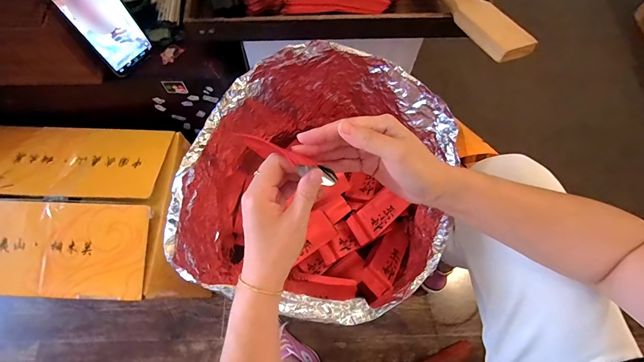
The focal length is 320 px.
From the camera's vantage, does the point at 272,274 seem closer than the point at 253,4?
Yes

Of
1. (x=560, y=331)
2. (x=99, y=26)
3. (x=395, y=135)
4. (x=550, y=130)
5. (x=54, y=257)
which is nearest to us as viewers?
(x=395, y=135)

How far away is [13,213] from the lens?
1.718ft

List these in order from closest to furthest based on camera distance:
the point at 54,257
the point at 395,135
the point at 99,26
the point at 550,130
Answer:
the point at 395,135, the point at 99,26, the point at 54,257, the point at 550,130

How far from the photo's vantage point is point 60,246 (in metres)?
0.520

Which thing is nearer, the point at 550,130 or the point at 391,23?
the point at 391,23

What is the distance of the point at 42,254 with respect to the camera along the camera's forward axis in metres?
0.517

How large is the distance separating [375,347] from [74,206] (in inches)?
26.78

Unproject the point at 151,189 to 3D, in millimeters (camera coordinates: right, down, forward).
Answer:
(-286, 14, 537)

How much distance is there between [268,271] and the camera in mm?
285

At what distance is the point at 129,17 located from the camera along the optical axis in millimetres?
489

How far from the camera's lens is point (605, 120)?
990 mm

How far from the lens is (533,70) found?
106.8 cm

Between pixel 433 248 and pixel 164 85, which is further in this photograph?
pixel 164 85

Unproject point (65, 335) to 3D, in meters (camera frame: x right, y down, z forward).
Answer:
(-0.618, 0.372, 0.771)

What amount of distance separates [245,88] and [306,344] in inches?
23.33

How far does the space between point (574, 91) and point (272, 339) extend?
1199 mm

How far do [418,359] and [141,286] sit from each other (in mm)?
610

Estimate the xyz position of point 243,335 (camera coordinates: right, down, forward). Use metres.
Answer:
(-0.068, 0.134, 0.276)

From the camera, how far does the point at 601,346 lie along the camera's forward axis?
35.4 cm

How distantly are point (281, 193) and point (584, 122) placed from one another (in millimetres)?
1127

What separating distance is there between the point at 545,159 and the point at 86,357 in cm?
147.3

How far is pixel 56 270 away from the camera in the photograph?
516 millimetres
